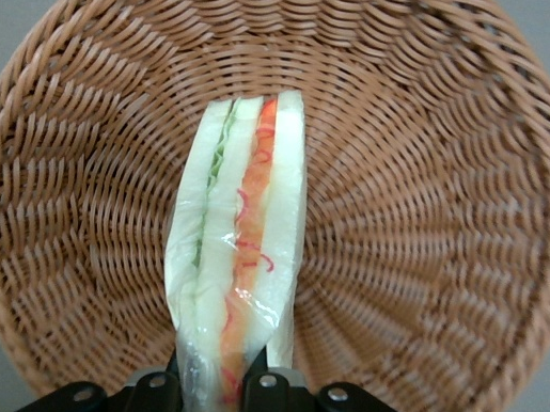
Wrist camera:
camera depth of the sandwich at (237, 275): 14.7 centimeters.
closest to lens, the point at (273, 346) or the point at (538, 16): The point at (273, 346).
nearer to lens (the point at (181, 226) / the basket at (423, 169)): The point at (181, 226).
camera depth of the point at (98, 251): 24.2 centimeters.
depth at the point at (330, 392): 11.0 centimeters.
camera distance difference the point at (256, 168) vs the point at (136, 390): 6.0 centimeters.
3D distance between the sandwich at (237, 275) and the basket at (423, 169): 13.2 centimeters.
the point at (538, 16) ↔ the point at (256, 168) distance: 18.2 centimeters.
